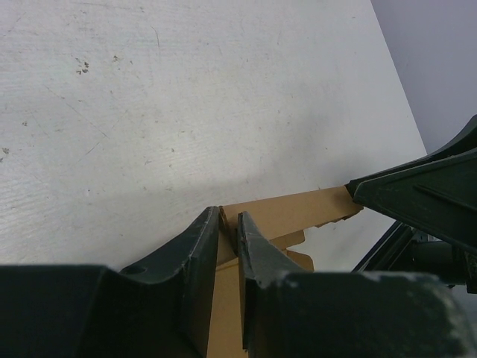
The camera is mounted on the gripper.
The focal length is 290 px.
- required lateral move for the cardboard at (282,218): Right.
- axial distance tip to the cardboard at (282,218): 1.2 centimetres.
